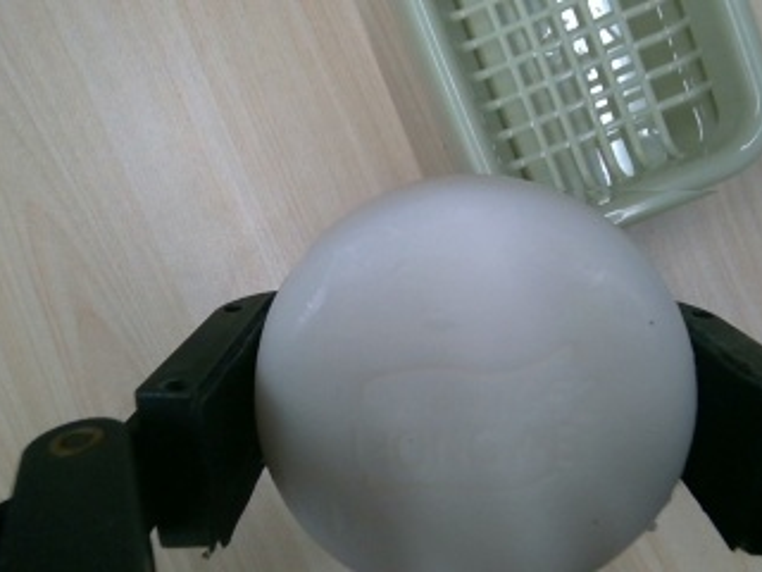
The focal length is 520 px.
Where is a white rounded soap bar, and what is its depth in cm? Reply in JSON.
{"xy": [475, 368], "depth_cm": 6.6}
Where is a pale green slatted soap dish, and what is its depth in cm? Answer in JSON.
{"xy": [606, 96], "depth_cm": 15.7}
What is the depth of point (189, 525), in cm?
6.9
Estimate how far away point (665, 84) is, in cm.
15.5
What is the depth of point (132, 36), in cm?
18.1
